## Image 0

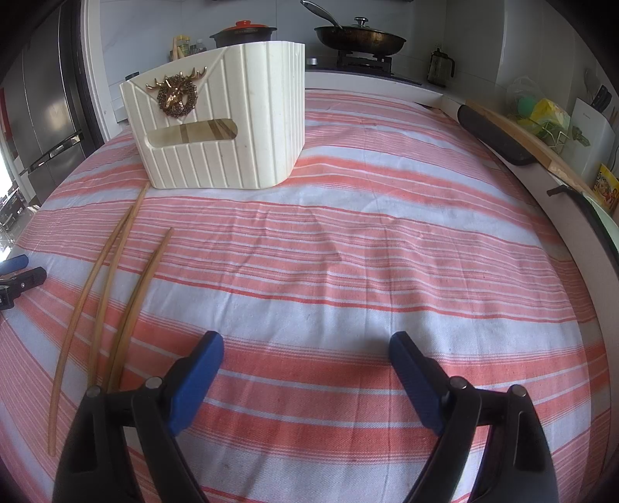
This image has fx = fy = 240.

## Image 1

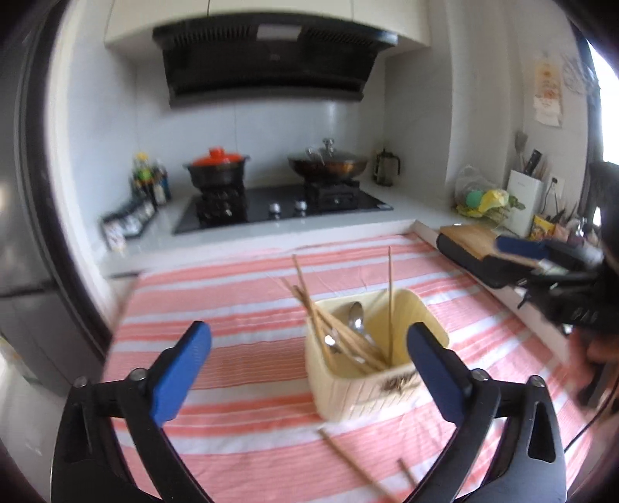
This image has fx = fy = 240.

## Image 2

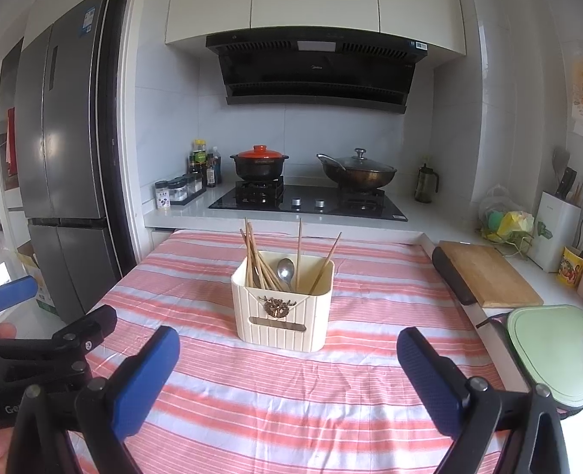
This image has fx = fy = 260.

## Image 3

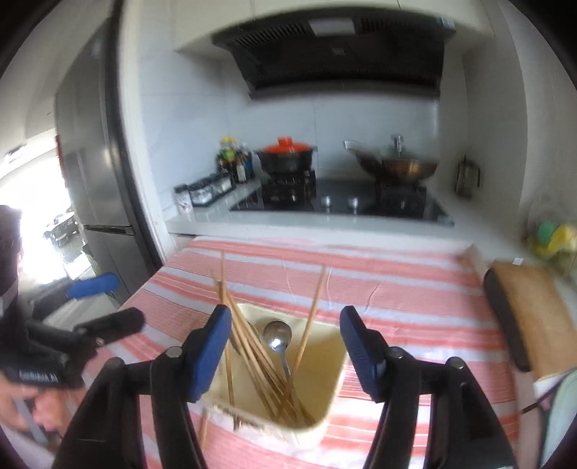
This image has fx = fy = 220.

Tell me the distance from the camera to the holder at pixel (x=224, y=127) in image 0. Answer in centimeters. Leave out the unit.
14.9
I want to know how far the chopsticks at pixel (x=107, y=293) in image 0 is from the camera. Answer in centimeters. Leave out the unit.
12.4
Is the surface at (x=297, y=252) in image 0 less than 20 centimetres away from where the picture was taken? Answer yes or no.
yes
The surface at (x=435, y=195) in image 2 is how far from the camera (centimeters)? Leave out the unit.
114.2
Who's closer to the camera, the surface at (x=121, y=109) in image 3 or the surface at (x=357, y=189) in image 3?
surface at (x=121, y=109) in image 3
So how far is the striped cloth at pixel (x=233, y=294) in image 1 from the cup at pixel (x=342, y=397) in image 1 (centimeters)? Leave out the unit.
34.3
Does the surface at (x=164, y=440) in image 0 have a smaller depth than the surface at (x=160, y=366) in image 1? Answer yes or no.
yes
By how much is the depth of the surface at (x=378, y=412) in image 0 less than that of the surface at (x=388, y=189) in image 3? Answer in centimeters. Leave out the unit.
58.6
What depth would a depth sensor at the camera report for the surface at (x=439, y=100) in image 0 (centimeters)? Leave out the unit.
43.3
